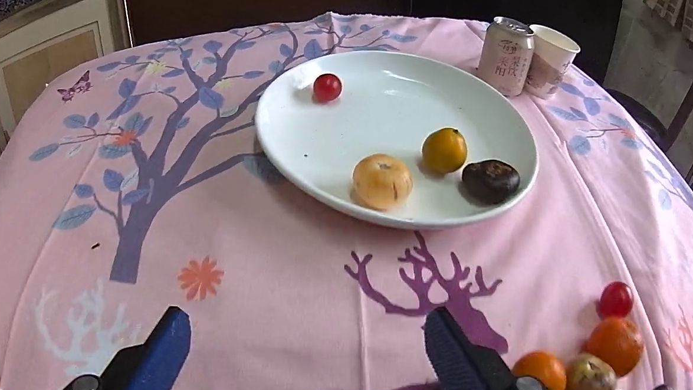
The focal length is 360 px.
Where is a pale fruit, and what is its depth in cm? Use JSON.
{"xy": [382, 183], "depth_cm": 24.3}
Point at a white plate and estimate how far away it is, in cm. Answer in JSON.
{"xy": [395, 100], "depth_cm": 36.5}
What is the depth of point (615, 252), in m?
0.235
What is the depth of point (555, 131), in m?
0.343
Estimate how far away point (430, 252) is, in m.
0.249
